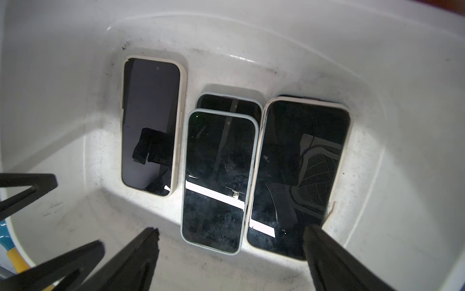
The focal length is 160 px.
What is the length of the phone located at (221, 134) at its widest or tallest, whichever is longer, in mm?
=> 150
